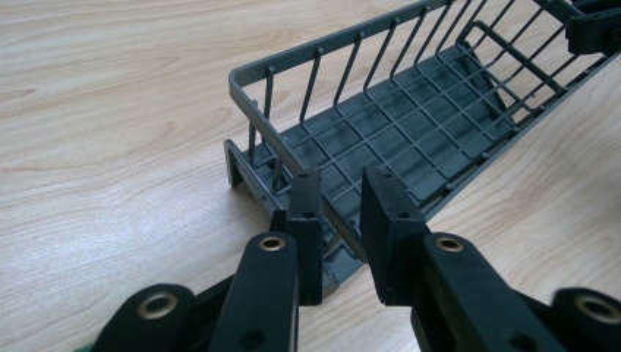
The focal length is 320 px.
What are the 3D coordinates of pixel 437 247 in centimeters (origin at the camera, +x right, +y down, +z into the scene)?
(2.7, 1.5, 6.7)

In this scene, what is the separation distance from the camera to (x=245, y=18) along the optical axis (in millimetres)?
293

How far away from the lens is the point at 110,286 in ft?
0.565

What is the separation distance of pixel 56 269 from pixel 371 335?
0.592 feet

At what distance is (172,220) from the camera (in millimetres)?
196

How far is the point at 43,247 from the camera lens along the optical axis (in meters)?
0.174

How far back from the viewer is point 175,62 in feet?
0.828

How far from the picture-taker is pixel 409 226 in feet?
0.241

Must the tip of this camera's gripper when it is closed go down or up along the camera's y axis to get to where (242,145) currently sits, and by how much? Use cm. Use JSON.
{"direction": "up", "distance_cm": 2.9}

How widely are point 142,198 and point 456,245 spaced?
0.188 metres

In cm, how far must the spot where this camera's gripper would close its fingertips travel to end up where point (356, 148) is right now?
11.3

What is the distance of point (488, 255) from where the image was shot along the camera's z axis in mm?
229

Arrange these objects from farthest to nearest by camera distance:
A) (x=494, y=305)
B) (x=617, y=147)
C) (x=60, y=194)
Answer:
(x=617, y=147), (x=60, y=194), (x=494, y=305)

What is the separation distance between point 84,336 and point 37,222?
71mm

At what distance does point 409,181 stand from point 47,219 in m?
0.225

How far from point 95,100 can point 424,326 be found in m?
0.250

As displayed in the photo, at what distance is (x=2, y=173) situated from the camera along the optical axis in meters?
0.188

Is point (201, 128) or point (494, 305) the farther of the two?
point (201, 128)

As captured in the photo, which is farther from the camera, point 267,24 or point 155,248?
point 267,24

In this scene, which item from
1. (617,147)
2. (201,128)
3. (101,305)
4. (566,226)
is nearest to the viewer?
(101,305)

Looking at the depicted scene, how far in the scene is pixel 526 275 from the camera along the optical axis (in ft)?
0.748

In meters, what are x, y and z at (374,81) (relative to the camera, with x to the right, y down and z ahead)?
(0.058, -0.087, 0.290)

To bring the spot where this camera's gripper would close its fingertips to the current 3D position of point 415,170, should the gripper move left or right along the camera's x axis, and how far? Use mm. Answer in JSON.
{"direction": "right", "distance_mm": 64}

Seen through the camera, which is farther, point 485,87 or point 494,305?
point 485,87

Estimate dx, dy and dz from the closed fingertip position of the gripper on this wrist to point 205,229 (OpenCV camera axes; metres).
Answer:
(-0.075, 0.026, 0.084)

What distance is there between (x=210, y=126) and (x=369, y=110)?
4.65 inches

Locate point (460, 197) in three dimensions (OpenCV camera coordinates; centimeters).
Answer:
(11.7, 1.6, 24.7)
